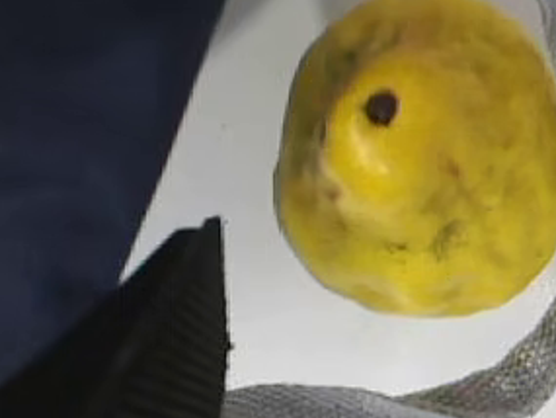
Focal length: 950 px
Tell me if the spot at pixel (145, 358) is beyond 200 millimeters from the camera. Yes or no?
No.
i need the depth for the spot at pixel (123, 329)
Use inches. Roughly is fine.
That's 4 inches.
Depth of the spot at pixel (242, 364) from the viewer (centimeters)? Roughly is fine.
I'd say 28 centimeters.
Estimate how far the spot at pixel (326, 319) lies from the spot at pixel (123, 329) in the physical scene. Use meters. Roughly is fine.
0.18 meters
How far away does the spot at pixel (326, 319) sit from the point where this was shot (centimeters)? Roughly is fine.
About 27 centimeters.
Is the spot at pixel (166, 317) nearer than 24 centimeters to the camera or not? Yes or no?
Yes.
